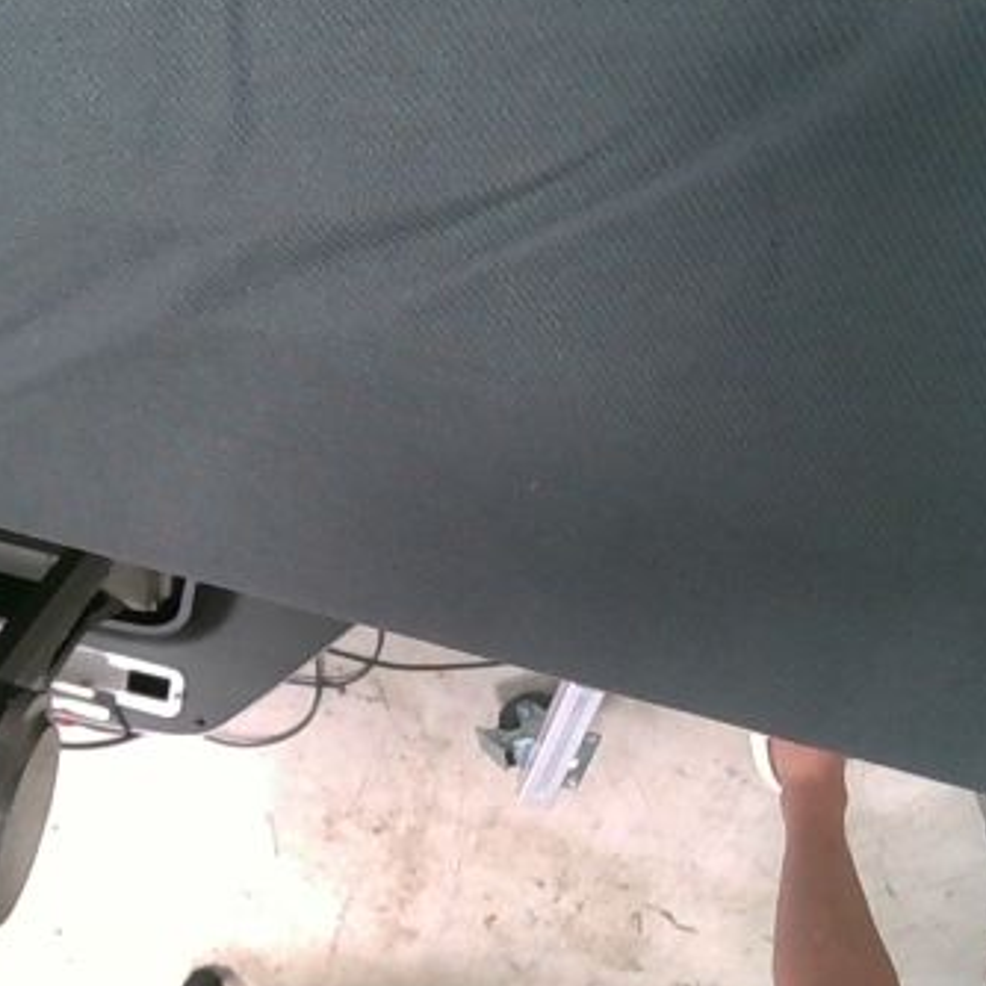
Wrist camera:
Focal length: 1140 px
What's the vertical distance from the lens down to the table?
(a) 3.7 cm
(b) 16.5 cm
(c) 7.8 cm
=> (b)
